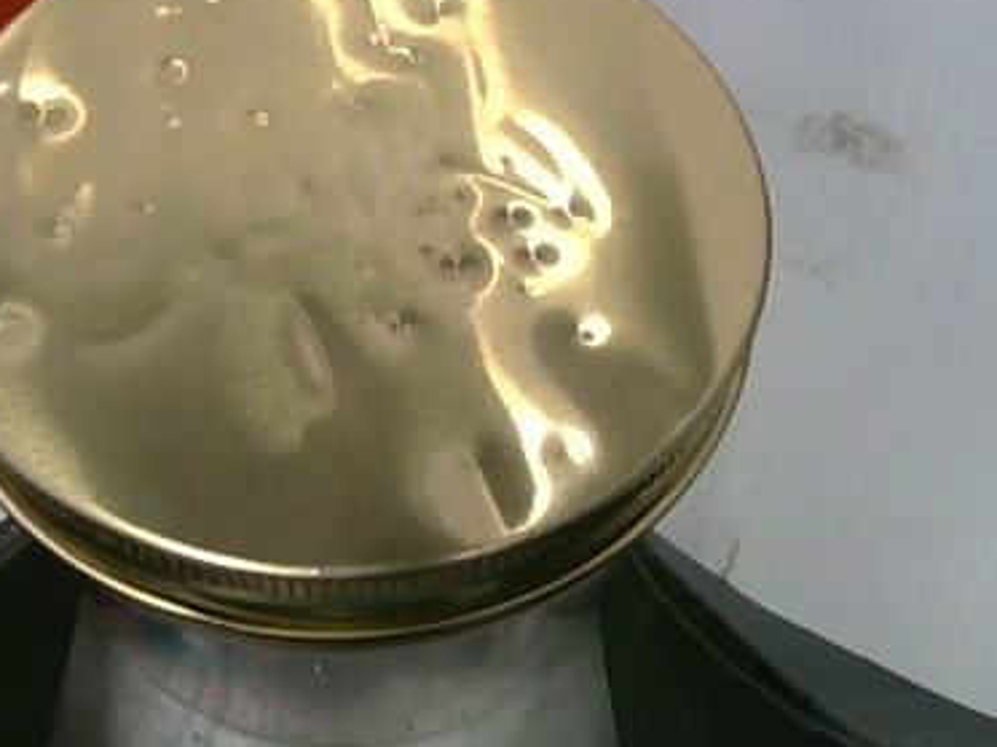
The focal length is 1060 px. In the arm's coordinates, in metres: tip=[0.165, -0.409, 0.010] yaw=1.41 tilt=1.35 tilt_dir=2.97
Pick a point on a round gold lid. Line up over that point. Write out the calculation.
Round gold lid: pixel (336, 236)
Where the gripper would land: (334, 542)
Gap right in the picture ≈ 0.001 m
Gap up in the picture ≈ 0.006 m
Picture right, in the arm's axes = (cos(yaw), sin(yaw)) = (cos(1.41), sin(1.41)) = (0.160, 0.987)
Picture up, in the arm's axes = (-sin(yaw), cos(yaw)) = (-0.987, 0.160)
Move = gap right * picture right + gap up * picture up = 0.001 * (0.160, 0.987) + 0.006 * (-0.987, 0.160) = (-0.006, 0.002) m
Goal = tip + move = (0.165, -0.409) + (-0.006, 0.002) = (0.159, -0.407) m
Length of the move = sqrt((-0.006)^2 + 0.002^2) = 0.006 m
Lined up before moving (within 0.02 m)? 0.006 < 0.02, so yes
